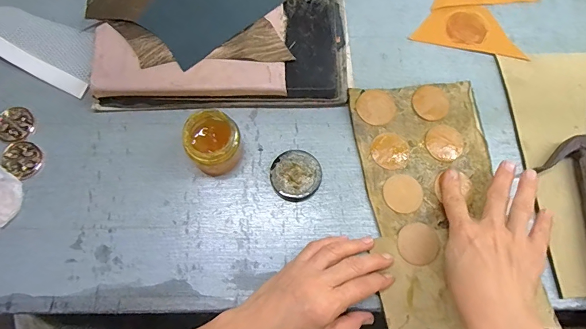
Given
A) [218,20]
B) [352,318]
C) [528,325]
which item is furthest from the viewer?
[218,20]

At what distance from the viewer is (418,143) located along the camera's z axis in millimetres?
442

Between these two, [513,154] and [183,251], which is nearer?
[183,251]

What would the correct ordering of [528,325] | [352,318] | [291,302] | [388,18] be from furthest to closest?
[388,18] > [352,318] > [291,302] > [528,325]

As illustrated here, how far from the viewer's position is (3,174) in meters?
0.41

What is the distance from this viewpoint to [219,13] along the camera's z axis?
42.7 centimetres

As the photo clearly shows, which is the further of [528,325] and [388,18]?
[388,18]

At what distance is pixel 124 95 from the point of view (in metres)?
0.42

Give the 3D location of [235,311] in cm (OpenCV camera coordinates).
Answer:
(-5.6, 14.4, 36.6)

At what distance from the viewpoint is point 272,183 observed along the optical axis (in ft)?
1.39

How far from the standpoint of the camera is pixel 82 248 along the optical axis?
1.319 ft

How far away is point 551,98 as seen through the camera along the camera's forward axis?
47.1 centimetres

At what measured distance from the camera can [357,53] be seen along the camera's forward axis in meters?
0.48

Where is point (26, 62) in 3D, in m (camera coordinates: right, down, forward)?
(-0.325, -0.125, 0.447)

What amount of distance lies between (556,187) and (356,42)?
0.970 feet

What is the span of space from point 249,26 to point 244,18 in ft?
0.04

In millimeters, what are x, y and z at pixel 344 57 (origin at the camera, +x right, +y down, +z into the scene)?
(65, -135, 462)

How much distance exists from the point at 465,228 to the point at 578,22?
37.6 cm

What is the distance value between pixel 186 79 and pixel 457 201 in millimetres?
327

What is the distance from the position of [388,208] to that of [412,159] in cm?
6.6

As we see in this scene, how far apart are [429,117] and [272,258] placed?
251 mm

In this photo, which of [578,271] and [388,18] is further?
[388,18]

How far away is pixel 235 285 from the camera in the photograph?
1.305 feet
